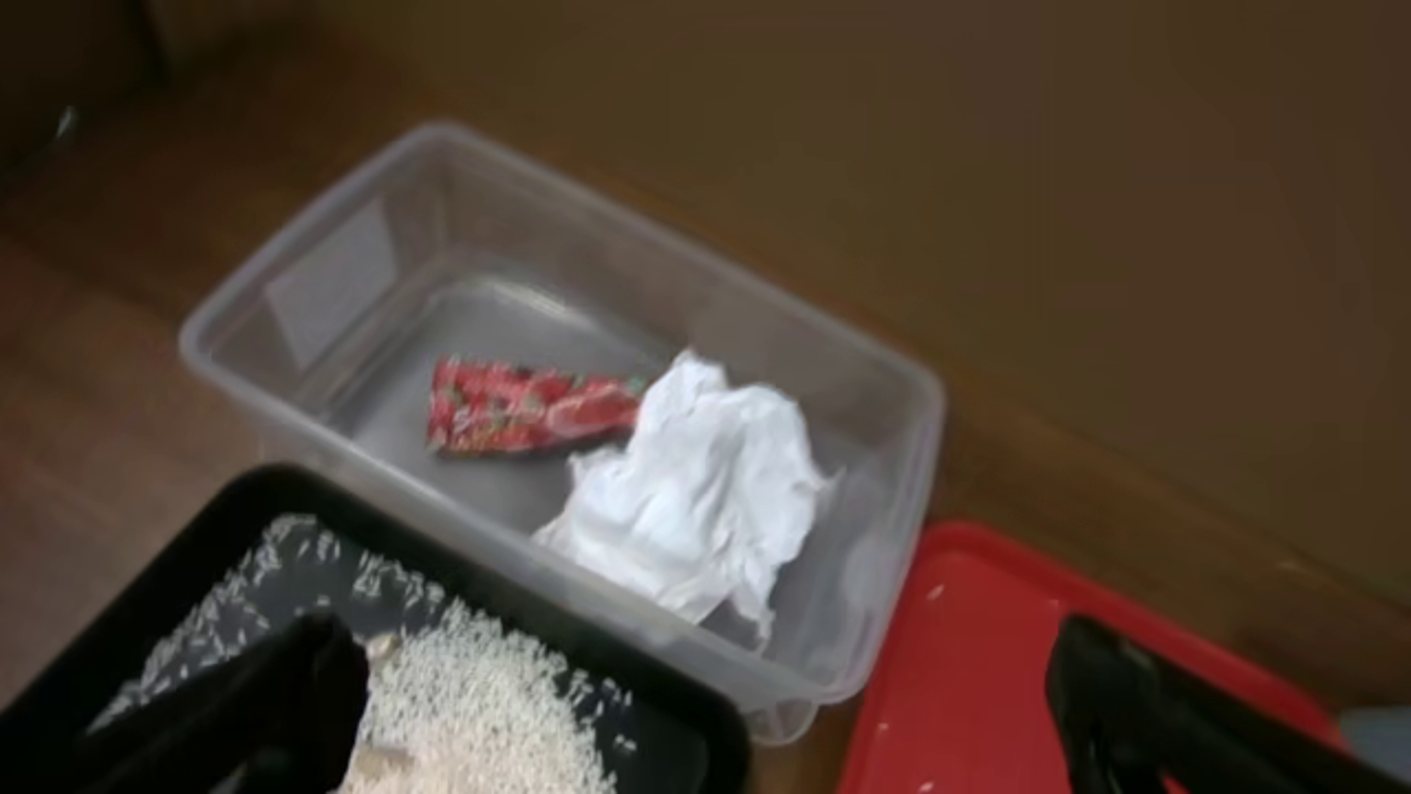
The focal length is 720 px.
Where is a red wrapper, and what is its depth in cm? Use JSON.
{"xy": [525, 409], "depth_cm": 41.3}
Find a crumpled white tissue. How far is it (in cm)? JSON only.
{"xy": [688, 497], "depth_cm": 36.9}
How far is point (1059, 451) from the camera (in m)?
0.514
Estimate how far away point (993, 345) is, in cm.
51.2
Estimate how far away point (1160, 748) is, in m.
0.073
